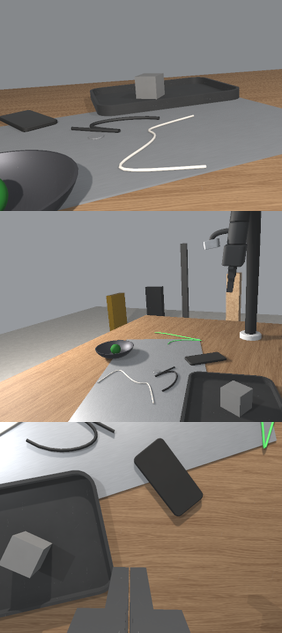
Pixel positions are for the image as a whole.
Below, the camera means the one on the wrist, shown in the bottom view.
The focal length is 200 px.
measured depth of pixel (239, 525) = 43.5 cm.
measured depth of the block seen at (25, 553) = 31.5 cm.
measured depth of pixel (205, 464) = 40.8 cm.
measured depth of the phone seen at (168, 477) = 38.8 cm.
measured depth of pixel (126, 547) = 40.1 cm.
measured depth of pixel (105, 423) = 36.6 cm.
